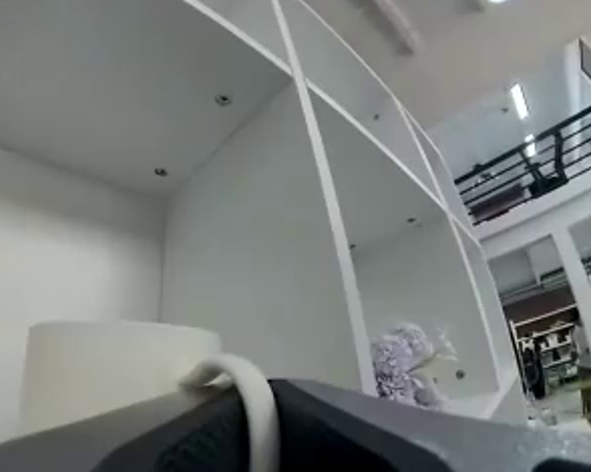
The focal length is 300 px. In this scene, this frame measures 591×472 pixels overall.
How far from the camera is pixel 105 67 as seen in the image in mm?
197

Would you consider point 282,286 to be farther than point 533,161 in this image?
No

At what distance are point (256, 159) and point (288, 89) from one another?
0.224 feet

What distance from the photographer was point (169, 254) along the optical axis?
330 mm

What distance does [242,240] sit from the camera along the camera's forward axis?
0.787 ft

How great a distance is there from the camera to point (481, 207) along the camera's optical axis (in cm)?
411.7

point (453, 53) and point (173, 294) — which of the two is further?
point (453, 53)

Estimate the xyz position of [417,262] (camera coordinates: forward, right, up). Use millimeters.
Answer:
(537, 220, -47)

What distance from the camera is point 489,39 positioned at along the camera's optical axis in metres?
3.926

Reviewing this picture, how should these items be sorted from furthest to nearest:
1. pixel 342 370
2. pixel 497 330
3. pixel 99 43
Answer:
pixel 497 330 > pixel 99 43 > pixel 342 370

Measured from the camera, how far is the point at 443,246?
1.687 ft

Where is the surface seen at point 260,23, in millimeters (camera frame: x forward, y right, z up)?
(325, -37, 262)

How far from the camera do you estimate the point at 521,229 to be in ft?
11.263

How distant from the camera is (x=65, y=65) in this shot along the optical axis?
18.3 centimetres

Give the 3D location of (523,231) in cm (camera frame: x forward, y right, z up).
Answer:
(341.0, 285.9, 4.8)

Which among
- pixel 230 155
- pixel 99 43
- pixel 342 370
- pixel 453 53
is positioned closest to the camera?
pixel 342 370

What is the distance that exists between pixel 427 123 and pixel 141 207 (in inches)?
212.97

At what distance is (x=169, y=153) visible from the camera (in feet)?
0.990

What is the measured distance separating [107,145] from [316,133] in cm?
21.7

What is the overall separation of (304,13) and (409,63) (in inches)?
195.66

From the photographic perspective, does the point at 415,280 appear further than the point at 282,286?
Yes

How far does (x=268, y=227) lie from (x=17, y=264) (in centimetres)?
24.4

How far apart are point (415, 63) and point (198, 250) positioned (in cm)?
536.1
